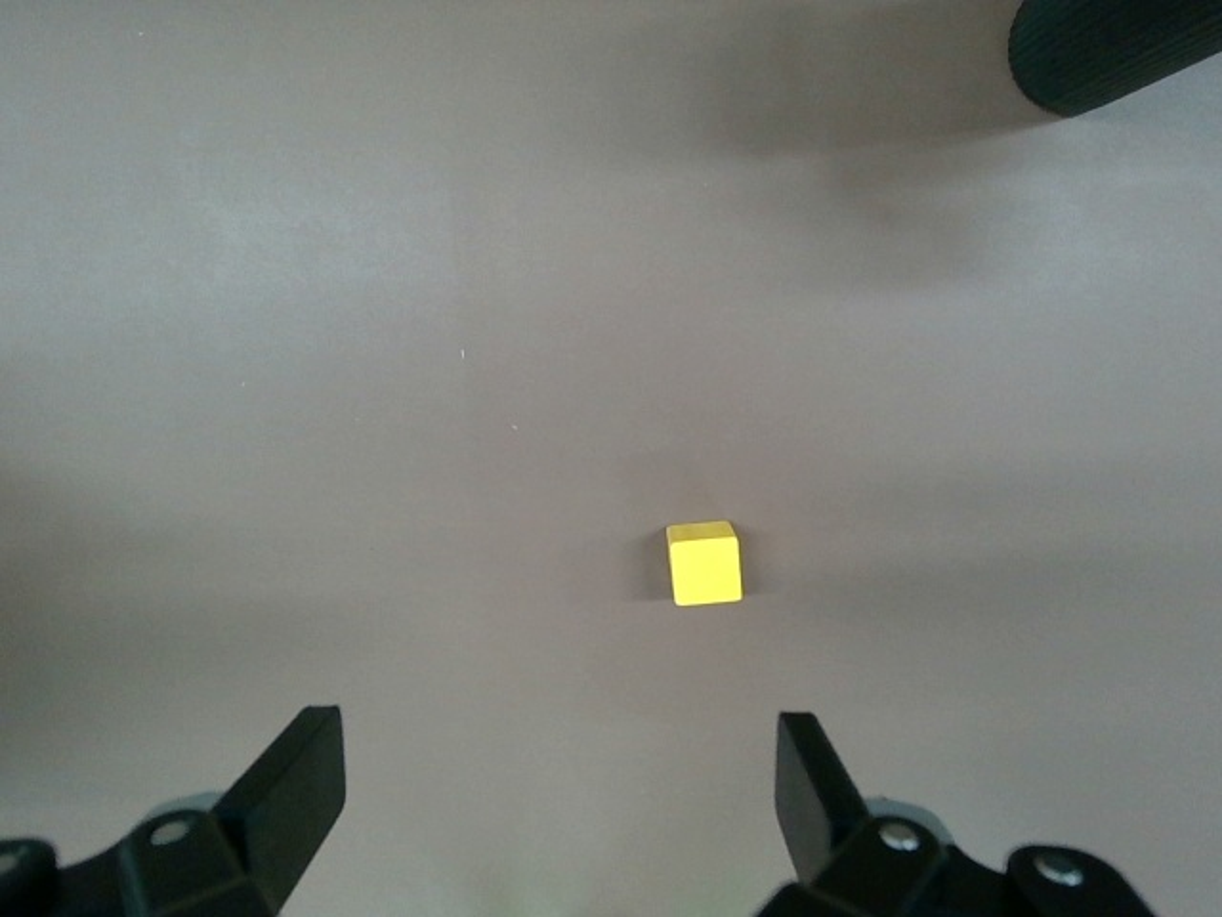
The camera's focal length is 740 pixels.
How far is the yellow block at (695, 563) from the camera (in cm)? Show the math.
Actual size ~ 5.0 cm
Opposite edges: (671, 566), (740, 559)
Size in pixels = sqrt((740 - 671)**2 + (566 - 559)**2) = 69 px
Depth = focal length * actual size / size in pixels = 740 * 5.0 / 69 = 53.6 cm
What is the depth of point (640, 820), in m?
0.633
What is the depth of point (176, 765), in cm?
63.3
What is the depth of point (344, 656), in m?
0.612
